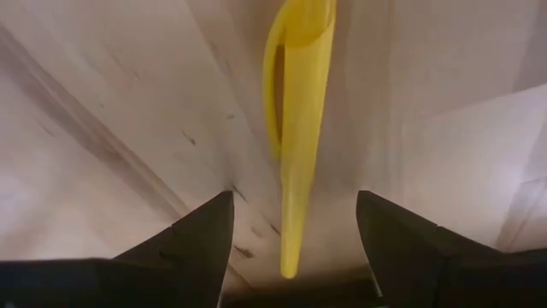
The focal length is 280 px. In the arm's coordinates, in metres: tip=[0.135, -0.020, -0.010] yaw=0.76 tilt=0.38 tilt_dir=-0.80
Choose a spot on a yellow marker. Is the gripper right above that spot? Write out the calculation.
Yellow marker: at (299, 102)
Going straight down, the gripper lands at: (297, 202)
Offset right in the image ≈ -0.003 m
Offset up in the image ≈ 0.047 m
Image right, in the arm's axes = (cos(yaw), sin(yaw)) = (cos(0.76), sin(0.76)) = (0.725, 0.689)
Image up, in the arm's axes = (-sin(yaw), cos(yaw)) = (-0.689, 0.725)
Move = offset right × image right + offset up × image up = -0.003 × (0.725, 0.689) + 0.047 × (-0.689, 0.725) = (-0.035, 0.032) m
Target = tip + move = (0.135, -0.020) + (-0.035, 0.032) = (0.100, 0.012) m
Distance to move = √((-0.035)² + 0.032²) = 0.047 m
Lined up (within 0.02 m)? 0.047 ≥ 0.02, so no
